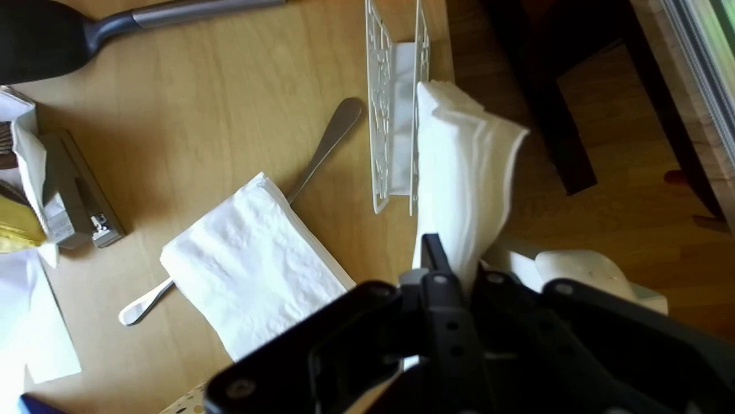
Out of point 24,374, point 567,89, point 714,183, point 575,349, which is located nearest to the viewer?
point 575,349

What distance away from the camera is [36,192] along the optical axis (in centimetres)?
44.4

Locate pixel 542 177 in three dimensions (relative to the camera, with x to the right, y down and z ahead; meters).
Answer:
(0.475, -0.089, 1.164)

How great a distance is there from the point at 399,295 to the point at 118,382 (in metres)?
0.557

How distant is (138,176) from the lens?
490 millimetres

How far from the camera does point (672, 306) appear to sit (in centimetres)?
116.5

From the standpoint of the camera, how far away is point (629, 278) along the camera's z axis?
1.171 metres

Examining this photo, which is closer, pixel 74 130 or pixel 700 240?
pixel 74 130

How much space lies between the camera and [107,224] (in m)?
0.492

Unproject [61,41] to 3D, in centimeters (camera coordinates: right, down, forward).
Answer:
(-33.2, -18.1, 45.3)

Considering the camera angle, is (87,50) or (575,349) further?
(87,50)

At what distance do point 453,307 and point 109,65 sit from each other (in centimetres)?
52.1

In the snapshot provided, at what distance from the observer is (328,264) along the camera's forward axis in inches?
17.96

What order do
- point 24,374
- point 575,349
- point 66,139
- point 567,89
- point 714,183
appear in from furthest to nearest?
point 567,89 → point 24,374 → point 66,139 → point 714,183 → point 575,349

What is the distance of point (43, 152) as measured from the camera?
433mm

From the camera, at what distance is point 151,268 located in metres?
0.504

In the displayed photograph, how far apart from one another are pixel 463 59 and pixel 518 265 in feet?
2.826

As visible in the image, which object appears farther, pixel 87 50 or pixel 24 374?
pixel 24 374

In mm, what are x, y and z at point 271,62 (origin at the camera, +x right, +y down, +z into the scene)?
(-106, -157, 449)

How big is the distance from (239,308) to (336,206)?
16.4 cm

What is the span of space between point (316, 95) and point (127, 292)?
0.332 meters

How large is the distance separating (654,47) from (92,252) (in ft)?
2.190

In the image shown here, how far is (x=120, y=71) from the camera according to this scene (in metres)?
0.475
